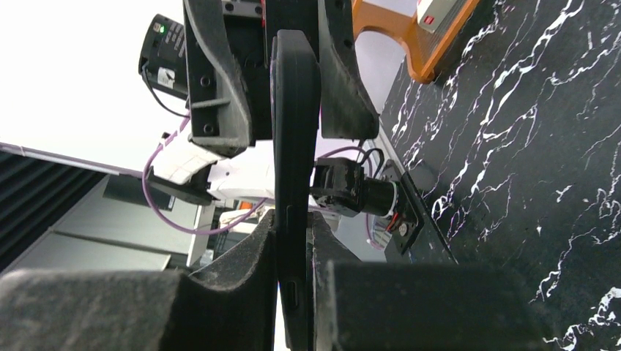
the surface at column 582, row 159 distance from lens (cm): 24
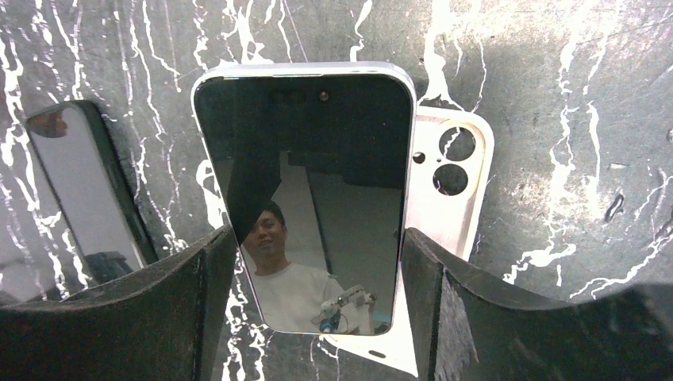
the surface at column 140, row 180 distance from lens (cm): 25
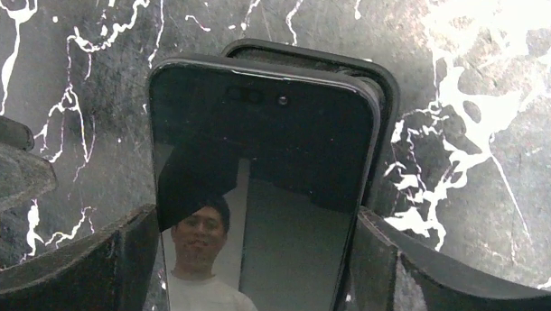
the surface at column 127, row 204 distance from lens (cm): 21
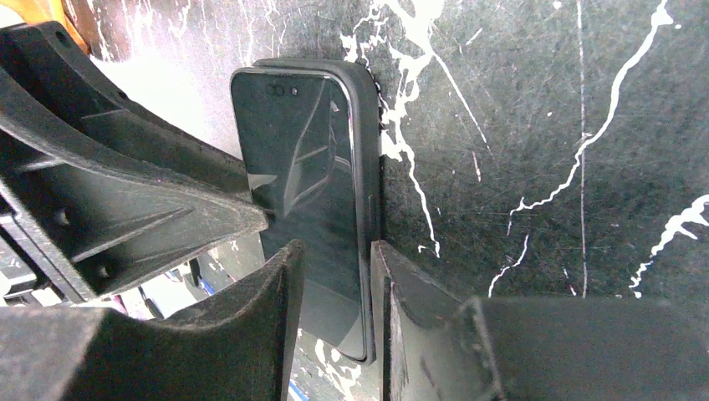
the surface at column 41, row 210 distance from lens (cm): 13
